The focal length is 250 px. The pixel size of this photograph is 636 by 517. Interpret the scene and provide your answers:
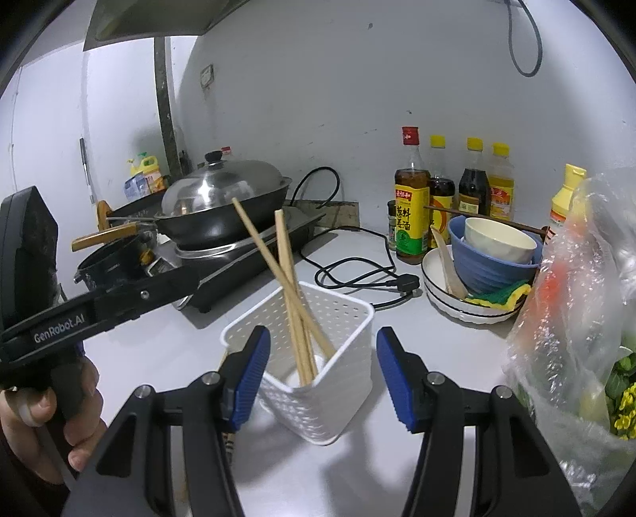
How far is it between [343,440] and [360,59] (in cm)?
68.9

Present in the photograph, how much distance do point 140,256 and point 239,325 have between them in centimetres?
51.8

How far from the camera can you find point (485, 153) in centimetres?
34.3

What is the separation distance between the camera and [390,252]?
1.690ft

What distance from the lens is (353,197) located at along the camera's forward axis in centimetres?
61.6

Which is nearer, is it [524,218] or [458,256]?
[458,256]

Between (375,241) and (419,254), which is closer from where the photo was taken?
(419,254)

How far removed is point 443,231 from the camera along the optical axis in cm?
44.3

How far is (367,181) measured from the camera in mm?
572

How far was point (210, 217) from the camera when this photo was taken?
1.265 ft

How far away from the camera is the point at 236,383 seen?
0.078 meters

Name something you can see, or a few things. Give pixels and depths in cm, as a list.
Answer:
- white counter (401,469): 15.7 cm

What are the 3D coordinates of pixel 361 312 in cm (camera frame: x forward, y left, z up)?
(20.7, -3.4, -4.0)

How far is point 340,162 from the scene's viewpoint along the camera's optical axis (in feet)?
1.933

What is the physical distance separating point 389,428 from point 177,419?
8.37 inches

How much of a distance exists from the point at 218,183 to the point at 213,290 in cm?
19.8

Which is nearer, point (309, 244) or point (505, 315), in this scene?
point (505, 315)

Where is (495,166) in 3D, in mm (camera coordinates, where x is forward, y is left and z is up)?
(342, -324, 187)
